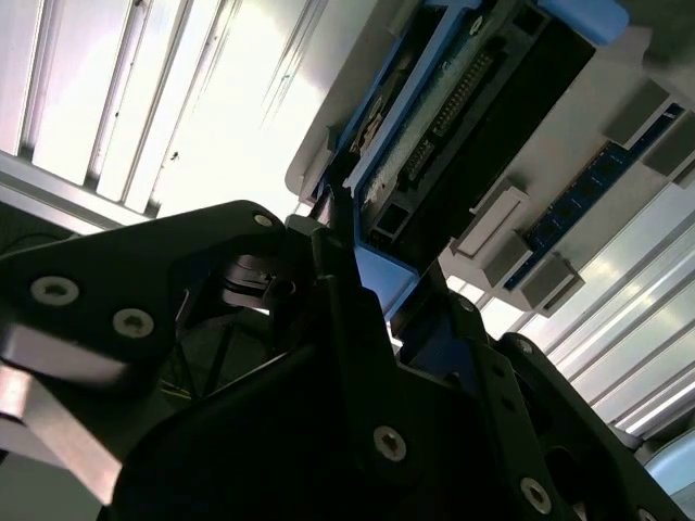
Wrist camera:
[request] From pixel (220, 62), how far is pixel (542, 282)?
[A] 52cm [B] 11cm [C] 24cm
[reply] [C] 24cm
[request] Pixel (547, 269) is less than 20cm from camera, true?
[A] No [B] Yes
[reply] [A] No
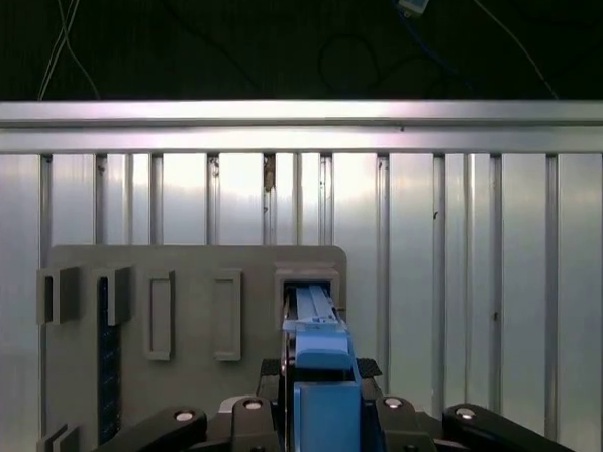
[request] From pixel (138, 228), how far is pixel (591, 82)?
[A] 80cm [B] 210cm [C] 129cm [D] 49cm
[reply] [C] 129cm
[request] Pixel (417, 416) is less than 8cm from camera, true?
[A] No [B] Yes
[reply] [A] No
